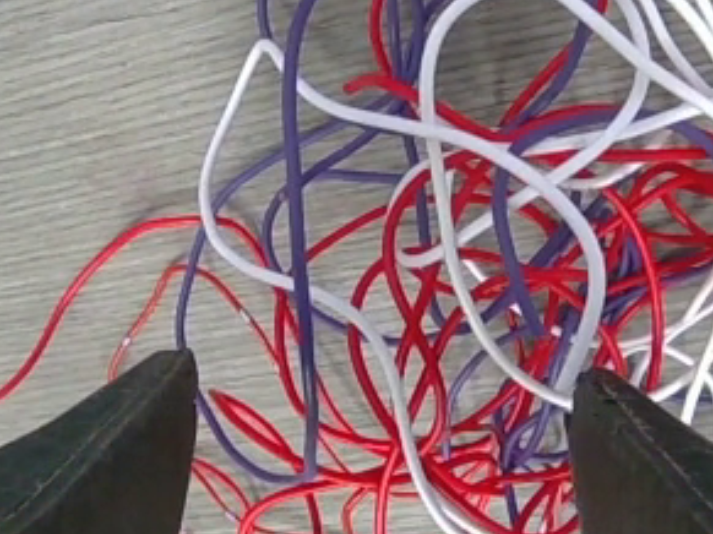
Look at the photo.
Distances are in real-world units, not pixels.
**For the log: distance between the spot at pixel (128, 118) and the spot at pixel (13, 525)?**
approximately 13.2 centimeters

**depth of the spot at pixel (143, 346)**
approximately 23.4 centimeters

**Give me the range from the camera to the spot at pixel (260, 329).**
approximately 22.6 centimeters

